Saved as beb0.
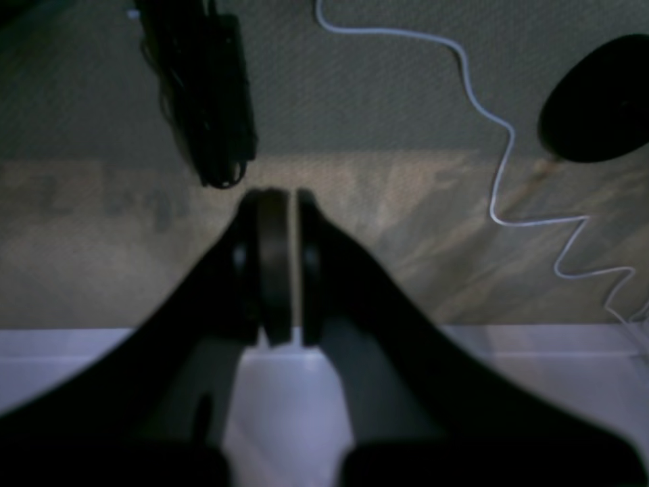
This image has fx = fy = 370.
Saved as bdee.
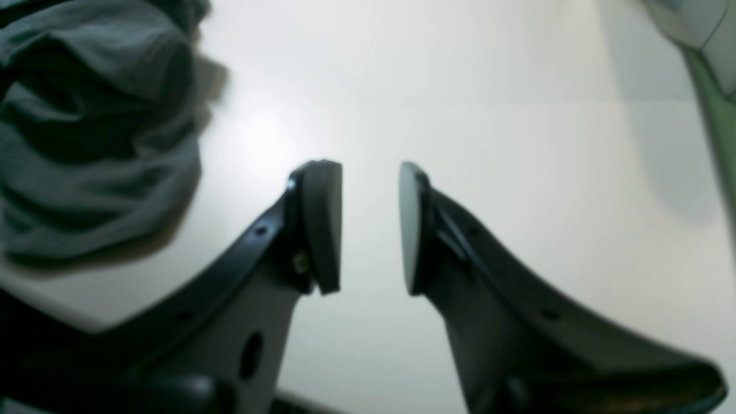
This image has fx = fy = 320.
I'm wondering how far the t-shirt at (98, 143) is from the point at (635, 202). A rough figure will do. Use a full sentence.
The direct distance between the point at (635, 202) and the t-shirt at (98, 143) works out to 46 centimeters.
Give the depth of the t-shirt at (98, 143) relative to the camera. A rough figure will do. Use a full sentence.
The camera's distance to the t-shirt at (98, 143) comes out to 24 centimeters.
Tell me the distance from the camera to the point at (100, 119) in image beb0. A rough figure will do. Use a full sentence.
Seen from the camera, the point at (100, 119) in image beb0 lies at a depth of 58 centimeters.
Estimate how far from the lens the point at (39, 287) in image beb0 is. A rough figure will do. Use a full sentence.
The point at (39, 287) in image beb0 appears at a camera distance of 84 centimeters.
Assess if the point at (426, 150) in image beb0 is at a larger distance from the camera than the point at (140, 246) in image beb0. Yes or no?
No.
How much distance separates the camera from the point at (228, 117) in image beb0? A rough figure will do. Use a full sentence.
The distance between the lens and the point at (228, 117) in image beb0 is 54 centimeters.
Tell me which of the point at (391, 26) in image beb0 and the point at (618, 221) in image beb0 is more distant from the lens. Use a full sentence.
Of the point at (391, 26) in image beb0 and the point at (618, 221) in image beb0, the more distant from the viewpoint is the point at (618, 221) in image beb0.
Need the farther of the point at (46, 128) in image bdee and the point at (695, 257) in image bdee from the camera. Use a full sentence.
Between the point at (46, 128) in image bdee and the point at (695, 257) in image bdee, the object deeper in the scene is the point at (695, 257) in image bdee.
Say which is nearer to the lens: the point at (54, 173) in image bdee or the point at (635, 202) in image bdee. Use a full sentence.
In the depth comparison of the point at (54, 173) in image bdee and the point at (635, 202) in image bdee, the closer one is the point at (54, 173) in image bdee.
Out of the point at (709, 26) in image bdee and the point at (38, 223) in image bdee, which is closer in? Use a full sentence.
Of the point at (38, 223) in image bdee and the point at (709, 26) in image bdee, the one nearer the lens is the point at (38, 223) in image bdee.
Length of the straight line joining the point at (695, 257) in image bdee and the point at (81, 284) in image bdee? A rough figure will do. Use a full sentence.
In the real scene, the point at (695, 257) in image bdee and the point at (81, 284) in image bdee are separated by 49 centimeters, point to point.
